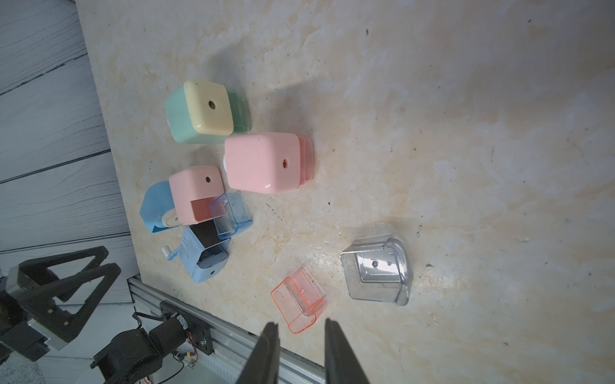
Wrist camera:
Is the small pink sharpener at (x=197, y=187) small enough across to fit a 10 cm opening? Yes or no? yes
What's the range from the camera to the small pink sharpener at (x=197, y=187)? Maybe 30.8 cm.
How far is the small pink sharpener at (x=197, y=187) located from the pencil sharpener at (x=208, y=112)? My estimate is 11.1 cm.
